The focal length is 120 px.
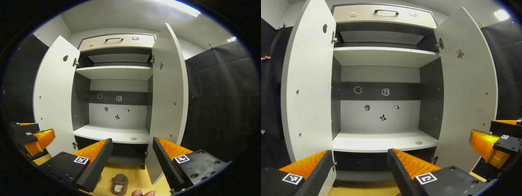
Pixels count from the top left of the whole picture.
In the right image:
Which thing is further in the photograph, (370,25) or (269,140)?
(269,140)

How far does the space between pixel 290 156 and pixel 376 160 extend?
1.853ft

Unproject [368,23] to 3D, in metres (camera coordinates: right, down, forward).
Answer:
(-0.078, -0.384, 0.438)

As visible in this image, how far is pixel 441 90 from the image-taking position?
516 mm

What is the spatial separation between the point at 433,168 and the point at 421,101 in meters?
0.655

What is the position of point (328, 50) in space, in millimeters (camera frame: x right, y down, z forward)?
(-209, -187, 336)

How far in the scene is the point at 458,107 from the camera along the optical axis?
1.254 ft

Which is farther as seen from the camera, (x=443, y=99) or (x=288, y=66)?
(x=443, y=99)

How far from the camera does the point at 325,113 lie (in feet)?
1.079

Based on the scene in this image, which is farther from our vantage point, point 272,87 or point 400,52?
point 272,87

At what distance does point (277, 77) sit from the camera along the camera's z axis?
2.024ft

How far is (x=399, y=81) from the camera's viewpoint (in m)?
0.727

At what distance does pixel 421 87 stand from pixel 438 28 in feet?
1.364

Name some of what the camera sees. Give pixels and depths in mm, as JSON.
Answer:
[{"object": "open shoe cabinet", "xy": [382, 141], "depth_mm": 523}]

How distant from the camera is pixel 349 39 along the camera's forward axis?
1.994ft

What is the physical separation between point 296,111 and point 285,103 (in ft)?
0.131

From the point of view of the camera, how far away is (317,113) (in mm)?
273

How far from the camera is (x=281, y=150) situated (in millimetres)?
609
